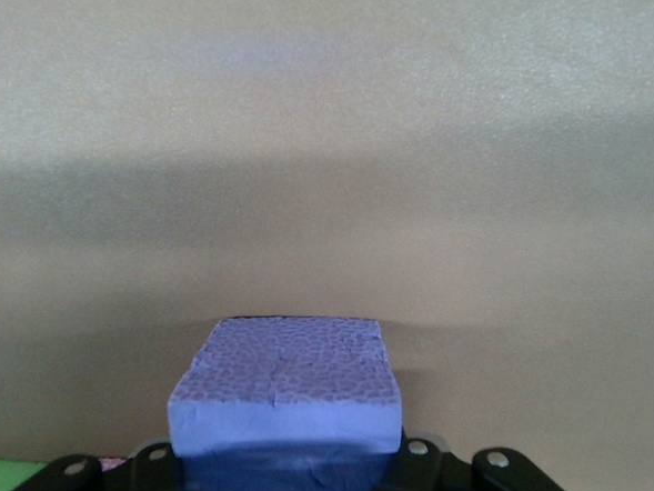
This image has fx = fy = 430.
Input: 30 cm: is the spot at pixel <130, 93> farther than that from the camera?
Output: No.
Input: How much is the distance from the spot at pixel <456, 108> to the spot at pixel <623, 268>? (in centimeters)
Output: 8.1 cm.
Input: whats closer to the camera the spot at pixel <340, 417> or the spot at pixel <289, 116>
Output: The spot at pixel <340, 417>.
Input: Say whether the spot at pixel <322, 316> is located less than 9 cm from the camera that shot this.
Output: No.
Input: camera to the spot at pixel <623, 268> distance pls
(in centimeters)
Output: 14.7 cm.
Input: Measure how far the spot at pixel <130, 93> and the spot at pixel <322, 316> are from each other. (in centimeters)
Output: 10.0 cm.
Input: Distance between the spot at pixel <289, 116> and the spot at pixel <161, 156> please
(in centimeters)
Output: 4.6 cm.
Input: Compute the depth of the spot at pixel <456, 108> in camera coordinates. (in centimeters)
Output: 13.7 cm.
